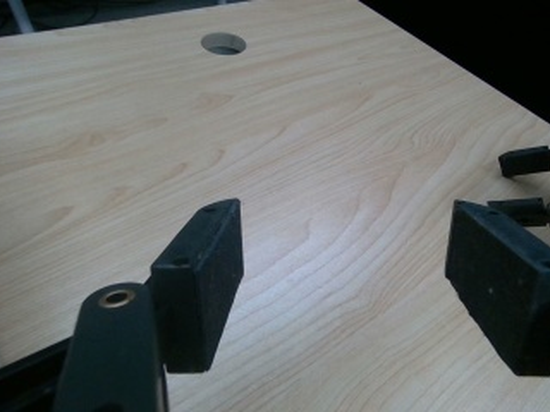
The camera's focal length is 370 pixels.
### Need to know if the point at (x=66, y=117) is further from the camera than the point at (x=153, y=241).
Yes

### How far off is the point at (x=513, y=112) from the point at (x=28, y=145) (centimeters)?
47.2 cm

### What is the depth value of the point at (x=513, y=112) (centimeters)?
40.1 cm

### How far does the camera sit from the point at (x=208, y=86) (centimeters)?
36.7 cm

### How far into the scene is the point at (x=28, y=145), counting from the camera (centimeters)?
29.7 cm

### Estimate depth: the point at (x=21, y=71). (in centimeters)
35.2 cm

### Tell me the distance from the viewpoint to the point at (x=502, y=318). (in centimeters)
7.3 cm

